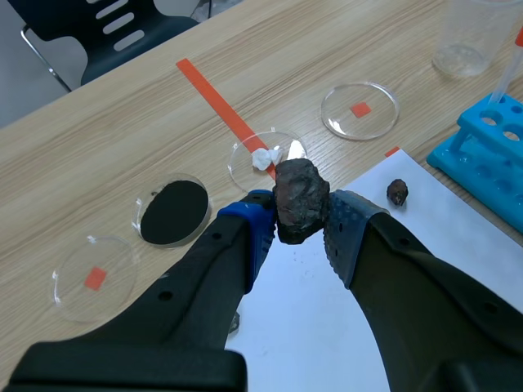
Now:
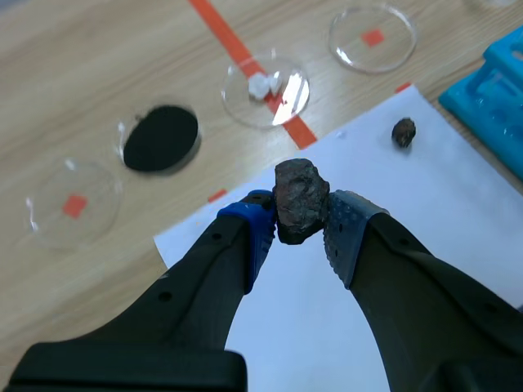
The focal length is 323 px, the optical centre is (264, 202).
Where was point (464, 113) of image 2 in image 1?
[451, 170]
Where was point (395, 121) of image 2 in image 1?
[388, 182]
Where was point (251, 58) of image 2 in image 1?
[253, 135]
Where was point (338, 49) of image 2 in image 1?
[330, 121]
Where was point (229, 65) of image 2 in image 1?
[234, 142]
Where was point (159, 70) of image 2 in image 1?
[172, 150]
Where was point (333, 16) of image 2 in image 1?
[323, 94]
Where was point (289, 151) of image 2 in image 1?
hidden
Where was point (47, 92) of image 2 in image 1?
[74, 176]
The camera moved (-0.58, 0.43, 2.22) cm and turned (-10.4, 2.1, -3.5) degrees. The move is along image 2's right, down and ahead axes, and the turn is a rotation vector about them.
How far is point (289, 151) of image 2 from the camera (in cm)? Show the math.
Match in image 1: hidden, so can't triangulate
Depth by eye: about 30.7 cm
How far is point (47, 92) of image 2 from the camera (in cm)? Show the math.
Match in image 1: (74, 176)
Lens distortion: small
Corrected for the turn = (74, 176) rotated by (10.4, -2.1, 3.5) degrees = (54, 101)
Disparity in y = 101 - 92 = 9 px, too small to triangulate
Depth by eye: about 35.3 cm
